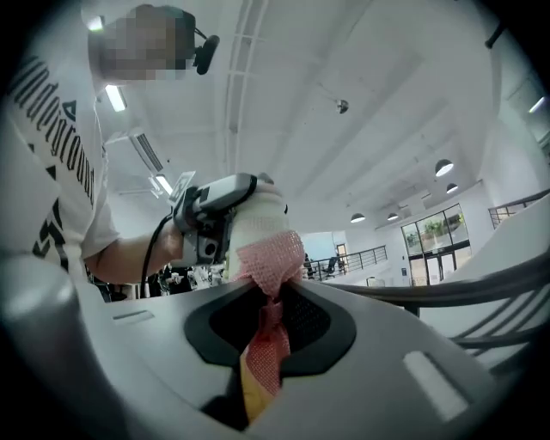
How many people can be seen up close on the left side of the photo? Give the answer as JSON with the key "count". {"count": 1}
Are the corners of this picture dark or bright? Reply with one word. Dark
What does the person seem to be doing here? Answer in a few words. Handling fabric with a hand-worn device
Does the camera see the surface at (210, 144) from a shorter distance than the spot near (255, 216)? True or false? false
